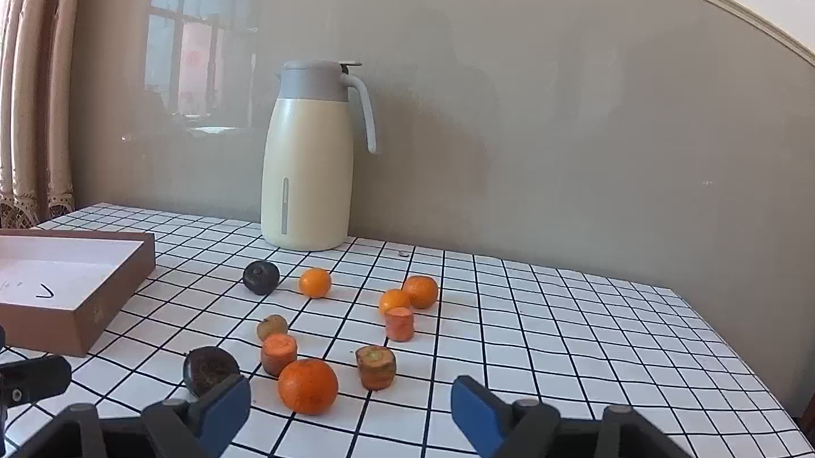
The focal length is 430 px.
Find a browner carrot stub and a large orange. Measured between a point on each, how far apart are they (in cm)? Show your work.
Browner carrot stub: pixel (375, 366), depth: about 32.1 cm
Large orange: pixel (308, 386), depth: about 28.2 cm
Gap across the image: about 4.8 cm
Depth gap = 32.1 - 28.2 = 3.9 cm
Straight-line distance = sqrt(gap across the image^2 + depth gap^2) = sqrt(4.8^2 + 3.9^2) = 6.2 cm
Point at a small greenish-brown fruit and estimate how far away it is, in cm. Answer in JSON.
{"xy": [271, 326], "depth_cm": 36.8}
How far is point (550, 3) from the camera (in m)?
0.507
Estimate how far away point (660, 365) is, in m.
0.371
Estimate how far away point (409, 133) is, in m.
0.637
